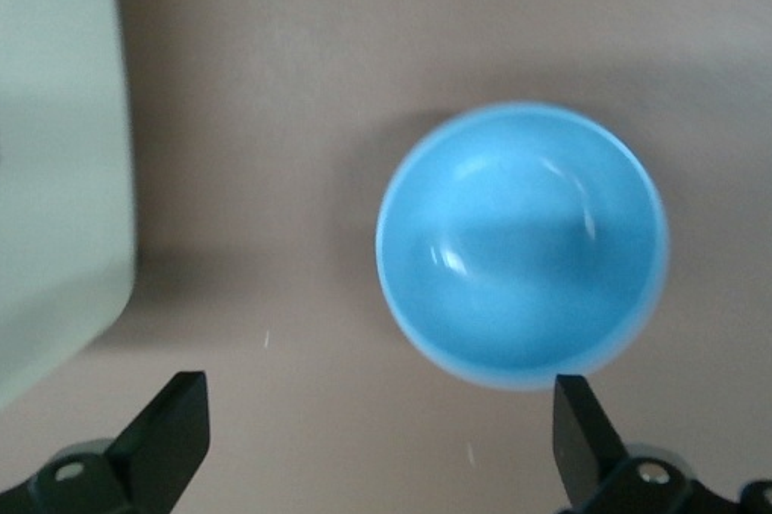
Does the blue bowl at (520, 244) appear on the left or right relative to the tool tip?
Right.
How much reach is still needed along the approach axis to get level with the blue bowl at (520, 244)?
15 centimetres.
